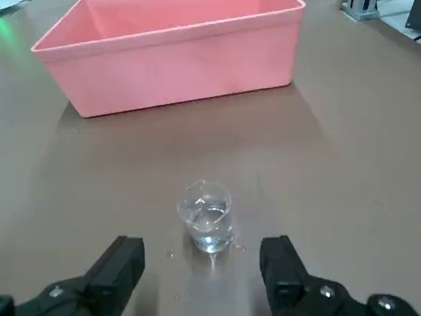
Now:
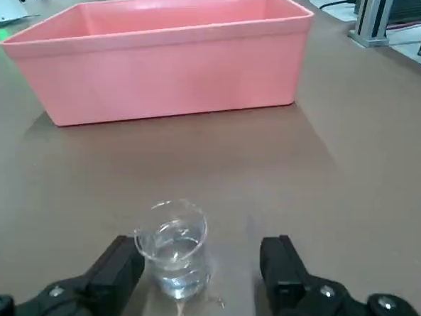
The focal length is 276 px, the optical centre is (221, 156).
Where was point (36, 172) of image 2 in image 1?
[75, 160]
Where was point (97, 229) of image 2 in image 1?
[137, 203]
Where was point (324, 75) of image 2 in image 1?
[317, 53]
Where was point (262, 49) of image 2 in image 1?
[260, 39]
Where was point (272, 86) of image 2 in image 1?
[271, 71]
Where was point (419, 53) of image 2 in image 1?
[406, 25]
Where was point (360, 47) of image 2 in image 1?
[351, 21]
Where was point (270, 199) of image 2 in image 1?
[273, 170]
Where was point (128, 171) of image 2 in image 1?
[153, 154]
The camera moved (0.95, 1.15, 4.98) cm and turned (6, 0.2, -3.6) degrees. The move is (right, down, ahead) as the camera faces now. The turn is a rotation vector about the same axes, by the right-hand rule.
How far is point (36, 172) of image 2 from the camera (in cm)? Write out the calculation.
Same point in image 1: (75, 160)
Lens distortion: small
Corrected for the turn = (75, 160) rotated by (-6, -0.2, 3.6) degrees = (72, 180)
Parallax in x = 72 - 36 = 36 px
Pixels from centre = 72 - 221 = -149 px
Depth = (focal length * move right - pixels from centre * move ahead) / parallax = (276 * 0.95 - (-149) * 4.98) / 36 = (262.2 - (-742.02)) / 36 = 1004.22 / 36 = 27.9 cm
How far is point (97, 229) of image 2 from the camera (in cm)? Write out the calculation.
Same point in image 1: (137, 203)
Lens distortion: small
Corrected for the turn = (137, 203) rotated by (-6, -0.2, 3.6) degrees = (130, 228)
Parallax in x = 130 - 97 = 33 px
Pixels from centre = 130 - 221 = -91 px
Depth = (focal length * move right - pixels from centre * move ahead) / parallax = (276 * 0.95 - (-91) * 4.98) / 33 = (262.2 - (-453.18)) / 33 = 715.38 / 33 = 21.7 cm
